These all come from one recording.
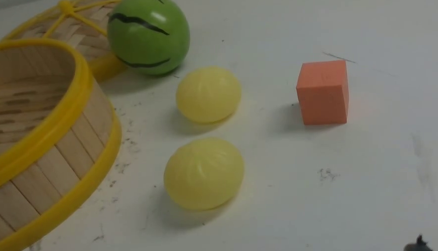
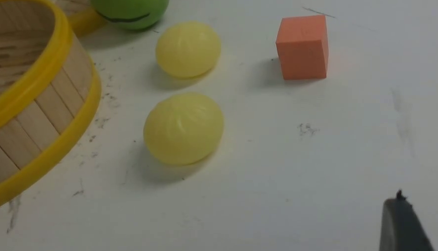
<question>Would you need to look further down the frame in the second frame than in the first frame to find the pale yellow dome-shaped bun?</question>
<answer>no</answer>
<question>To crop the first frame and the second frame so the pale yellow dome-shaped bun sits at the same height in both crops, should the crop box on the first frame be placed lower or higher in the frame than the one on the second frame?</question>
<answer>lower</answer>
